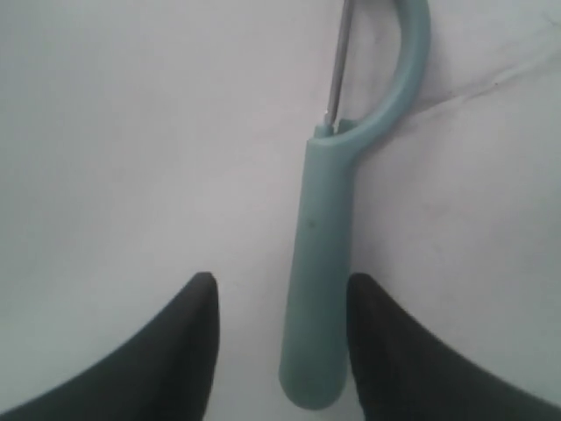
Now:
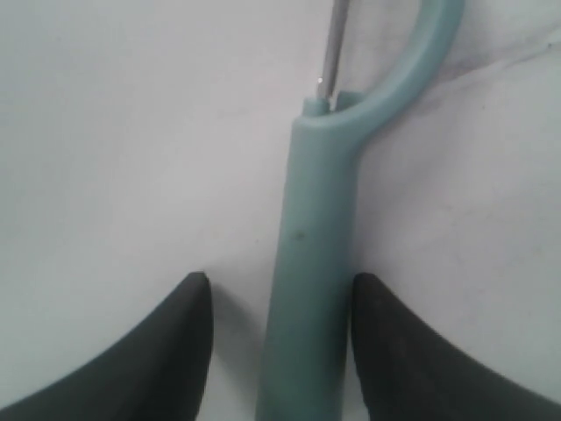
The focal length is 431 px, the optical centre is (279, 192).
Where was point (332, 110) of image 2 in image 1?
[335, 133]
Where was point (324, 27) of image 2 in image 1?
[329, 73]
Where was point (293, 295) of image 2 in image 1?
[307, 271]
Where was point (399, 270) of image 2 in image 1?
[390, 258]
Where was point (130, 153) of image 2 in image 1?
[184, 166]
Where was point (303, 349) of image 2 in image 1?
[315, 313]
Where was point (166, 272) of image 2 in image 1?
[209, 259]
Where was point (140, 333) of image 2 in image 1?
on the gripper
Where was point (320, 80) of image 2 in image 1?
[326, 111]
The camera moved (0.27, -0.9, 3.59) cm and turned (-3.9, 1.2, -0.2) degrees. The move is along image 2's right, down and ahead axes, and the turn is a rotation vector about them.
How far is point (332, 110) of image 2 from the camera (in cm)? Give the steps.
Same point in image 1: (335, 133)
Lens distortion: small
Without the rotation = (335, 133) rotated by (3.9, -1.2, 0.2) degrees = (327, 103)
Shift in y = 103 − 110 = -7 px, too small to triangulate
Depth by eye ≈ 10.5 cm
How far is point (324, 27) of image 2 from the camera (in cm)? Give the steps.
Same point in image 1: (329, 73)
Lens distortion: small
Without the rotation = (329, 73) rotated by (3.9, -1.2, 0.2) degrees = (321, 41)
Shift in y = 41 − 27 = 14 px
Pixels from centre = 41 − 192 = -151 px
Depth = (focal length × move down − pixels from centre × move ahead) / shift = (431 × (-0.9) − (-151) × 3.59) / 14 = (-387.9 − (-542.09)) / 14 = 154.19 / 14 = 11.0 cm
